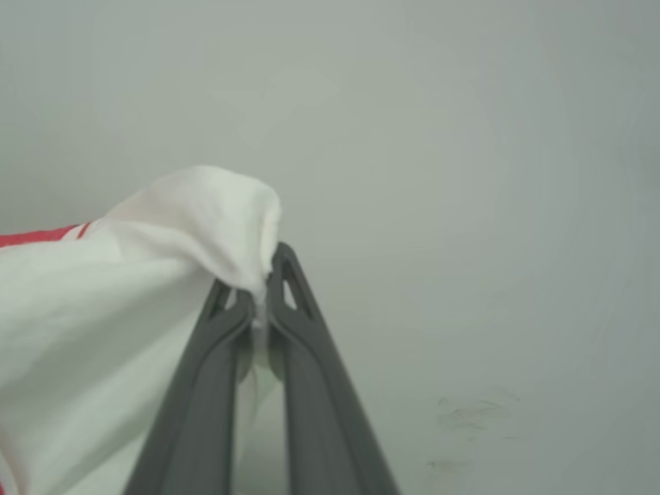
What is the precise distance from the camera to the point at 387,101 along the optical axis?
0.440m

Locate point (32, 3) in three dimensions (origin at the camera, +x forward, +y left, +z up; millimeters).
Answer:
(406, 332, 276)

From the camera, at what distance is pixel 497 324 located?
0.479 metres

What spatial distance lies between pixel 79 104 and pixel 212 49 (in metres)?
0.176

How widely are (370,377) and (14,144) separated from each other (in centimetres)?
53.4

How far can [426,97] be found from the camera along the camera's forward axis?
17.12 inches

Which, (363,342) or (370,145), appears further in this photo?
(363,342)

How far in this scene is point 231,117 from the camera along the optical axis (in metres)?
0.450

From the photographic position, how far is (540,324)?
1.551 feet

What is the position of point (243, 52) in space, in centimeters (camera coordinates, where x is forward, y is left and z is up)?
(42.7, 9.0, 20.7)

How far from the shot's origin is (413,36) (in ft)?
1.326

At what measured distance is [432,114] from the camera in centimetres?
44.2

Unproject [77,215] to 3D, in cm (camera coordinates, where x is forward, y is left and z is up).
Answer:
(49.4, 32.4, 4.1)

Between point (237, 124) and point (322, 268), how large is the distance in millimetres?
194

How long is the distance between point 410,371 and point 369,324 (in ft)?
0.226

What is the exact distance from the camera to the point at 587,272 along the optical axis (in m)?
0.465

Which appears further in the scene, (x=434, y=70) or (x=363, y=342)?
(x=363, y=342)

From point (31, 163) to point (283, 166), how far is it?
0.325 metres

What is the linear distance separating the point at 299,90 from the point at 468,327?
0.314 metres

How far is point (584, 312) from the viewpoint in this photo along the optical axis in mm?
466
